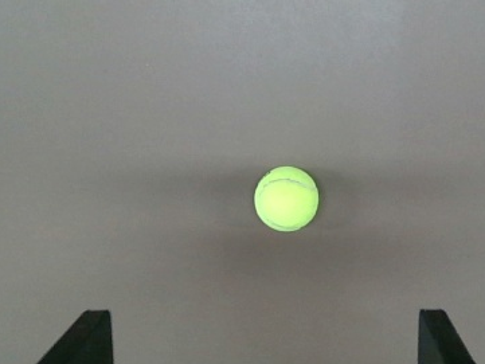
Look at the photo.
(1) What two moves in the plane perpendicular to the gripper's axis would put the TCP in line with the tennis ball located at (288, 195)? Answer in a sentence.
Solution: Aligning the claw with the tennis ball located at (288, 195) in the gripper's frame takes 0.1 centimeters to the left and 3.4 centimeters down.
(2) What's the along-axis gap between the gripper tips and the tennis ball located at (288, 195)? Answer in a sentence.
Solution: The approach-axis offset between the TCP and the tennis ball located at (288, 195) is 32.8 centimeters.
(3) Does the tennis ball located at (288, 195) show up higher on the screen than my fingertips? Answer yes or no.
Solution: Yes.
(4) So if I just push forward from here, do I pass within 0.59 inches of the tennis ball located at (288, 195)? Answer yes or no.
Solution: No
